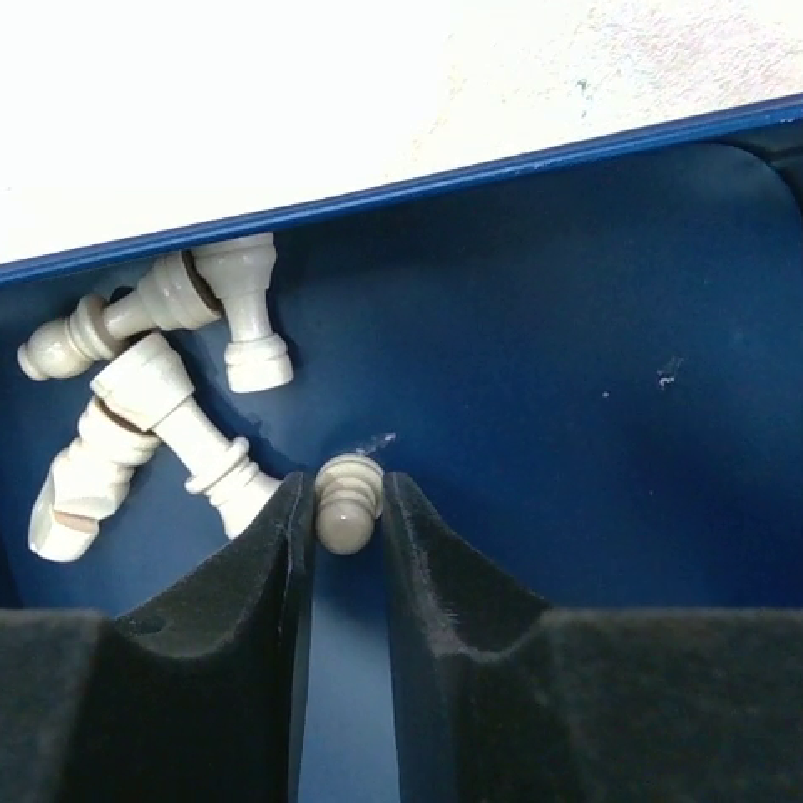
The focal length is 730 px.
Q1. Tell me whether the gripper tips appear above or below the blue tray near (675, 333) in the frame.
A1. below

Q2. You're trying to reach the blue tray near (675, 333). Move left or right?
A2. right

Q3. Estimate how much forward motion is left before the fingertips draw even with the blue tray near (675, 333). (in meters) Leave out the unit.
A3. 0.025

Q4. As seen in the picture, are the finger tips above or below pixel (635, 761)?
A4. above

